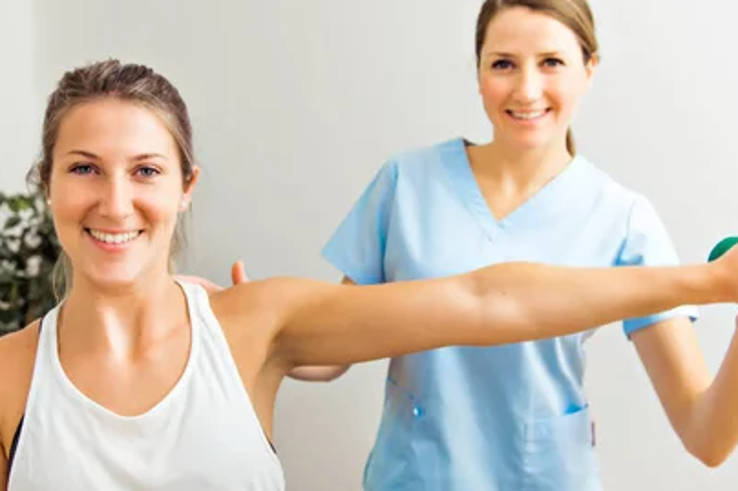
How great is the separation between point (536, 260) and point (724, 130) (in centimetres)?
80

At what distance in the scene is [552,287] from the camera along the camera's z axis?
1.22 meters

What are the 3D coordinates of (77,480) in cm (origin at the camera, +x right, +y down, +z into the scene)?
(-35, 28, 110)

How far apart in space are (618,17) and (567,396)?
103cm

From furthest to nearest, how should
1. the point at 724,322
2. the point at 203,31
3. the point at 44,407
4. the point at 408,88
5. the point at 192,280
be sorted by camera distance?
the point at 203,31
the point at 408,88
the point at 724,322
the point at 192,280
the point at 44,407

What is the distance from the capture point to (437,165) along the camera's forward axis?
60.3 inches

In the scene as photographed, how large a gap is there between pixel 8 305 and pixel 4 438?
181 centimetres

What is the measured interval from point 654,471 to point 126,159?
5.04 ft

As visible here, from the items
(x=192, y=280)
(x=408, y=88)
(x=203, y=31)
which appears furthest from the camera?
(x=203, y=31)

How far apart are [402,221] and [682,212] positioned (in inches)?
34.2

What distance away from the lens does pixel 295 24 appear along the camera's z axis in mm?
2687

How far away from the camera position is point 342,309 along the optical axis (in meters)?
1.25

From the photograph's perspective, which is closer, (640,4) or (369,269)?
(369,269)

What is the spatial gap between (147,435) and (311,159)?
1.63m

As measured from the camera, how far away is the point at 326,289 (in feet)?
4.18

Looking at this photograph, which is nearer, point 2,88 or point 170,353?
point 170,353

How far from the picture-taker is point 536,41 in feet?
4.57

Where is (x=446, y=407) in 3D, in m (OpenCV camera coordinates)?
(0.12, 0.25, 1.43)

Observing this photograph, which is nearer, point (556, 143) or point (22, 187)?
point (556, 143)

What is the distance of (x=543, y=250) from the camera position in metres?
1.44

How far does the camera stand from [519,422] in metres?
1.41

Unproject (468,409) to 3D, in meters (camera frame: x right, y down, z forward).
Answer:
(0.15, 0.25, 1.43)

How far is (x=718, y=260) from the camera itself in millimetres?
1205
